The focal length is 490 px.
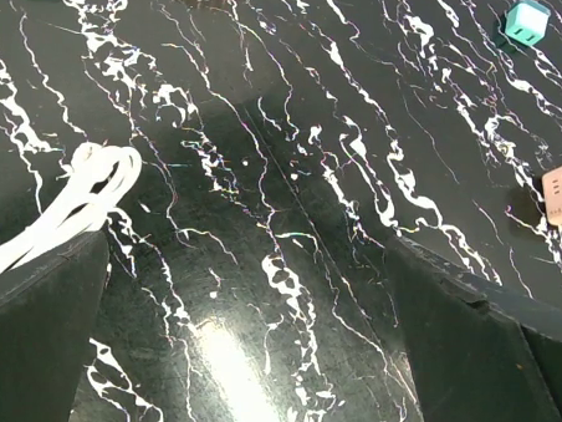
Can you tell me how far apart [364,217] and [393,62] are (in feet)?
0.62

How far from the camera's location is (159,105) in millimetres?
449

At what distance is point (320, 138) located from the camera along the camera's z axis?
1.603 ft

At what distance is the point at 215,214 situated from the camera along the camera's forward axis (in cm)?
43.5

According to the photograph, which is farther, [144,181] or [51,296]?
[144,181]

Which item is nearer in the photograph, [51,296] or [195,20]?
[51,296]

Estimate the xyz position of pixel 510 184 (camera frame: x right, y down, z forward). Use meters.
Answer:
(0.250, -0.029, 0.541)

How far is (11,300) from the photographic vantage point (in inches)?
3.51

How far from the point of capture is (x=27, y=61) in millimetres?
423

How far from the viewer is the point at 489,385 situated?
3.63 inches

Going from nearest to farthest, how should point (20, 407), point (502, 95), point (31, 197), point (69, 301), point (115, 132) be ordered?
point (20, 407) < point (69, 301) < point (31, 197) < point (115, 132) < point (502, 95)

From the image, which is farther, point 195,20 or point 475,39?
point 475,39

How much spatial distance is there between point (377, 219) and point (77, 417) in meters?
0.31

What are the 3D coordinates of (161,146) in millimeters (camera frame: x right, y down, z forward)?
(-110, -59, 438)

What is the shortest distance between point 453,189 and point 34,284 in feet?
1.58

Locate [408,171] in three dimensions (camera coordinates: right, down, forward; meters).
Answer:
(0.131, -0.042, 0.508)

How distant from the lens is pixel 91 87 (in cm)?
43.4

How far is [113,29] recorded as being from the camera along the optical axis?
1.501ft

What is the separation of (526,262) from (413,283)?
0.45 m

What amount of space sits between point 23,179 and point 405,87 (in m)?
0.40

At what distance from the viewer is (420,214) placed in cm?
49.8

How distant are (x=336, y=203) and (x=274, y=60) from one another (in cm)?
16.4

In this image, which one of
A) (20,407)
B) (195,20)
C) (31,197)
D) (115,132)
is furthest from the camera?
(195,20)
